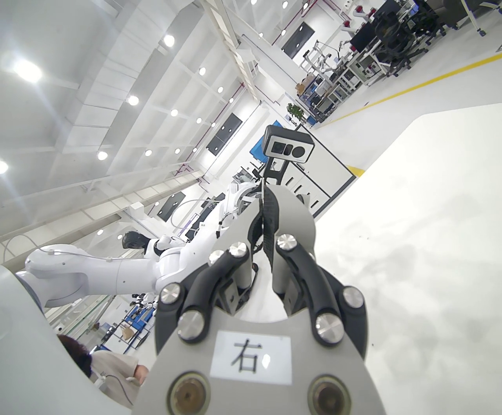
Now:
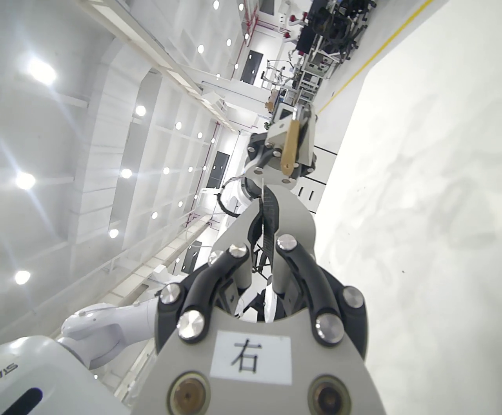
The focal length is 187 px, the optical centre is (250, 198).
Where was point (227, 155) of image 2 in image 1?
[240, 121]
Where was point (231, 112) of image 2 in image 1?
[259, 79]
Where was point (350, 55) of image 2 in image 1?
[399, 72]
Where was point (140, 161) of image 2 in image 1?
[151, 93]
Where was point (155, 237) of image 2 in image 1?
[142, 175]
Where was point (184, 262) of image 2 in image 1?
[162, 207]
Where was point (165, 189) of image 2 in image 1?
[167, 131]
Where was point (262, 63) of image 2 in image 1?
[310, 41]
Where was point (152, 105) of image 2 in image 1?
[183, 39]
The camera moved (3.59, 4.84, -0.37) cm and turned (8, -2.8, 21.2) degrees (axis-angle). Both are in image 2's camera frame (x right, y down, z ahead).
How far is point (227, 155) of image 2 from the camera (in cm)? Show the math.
Match in image 1: (240, 121)
Lens distortion: small
With the camera's turn undone = (240, 121) rotated by (-8, 2.8, -21.2) degrees = (228, 156)
Parallax in x = 228 - 227 = 1 px, too small to triangulate
Estimated depth ≈ 624.6 cm
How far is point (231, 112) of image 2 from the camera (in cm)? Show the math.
Match in image 1: (259, 79)
Lens distortion: small
With the camera's turn undone = (259, 79) rotated by (-8, 2.8, -21.2) degrees = (231, 115)
Parallax in y = 115 - 112 = 3 px, too small to triangulate
Estimated depth ≈ 629.0 cm
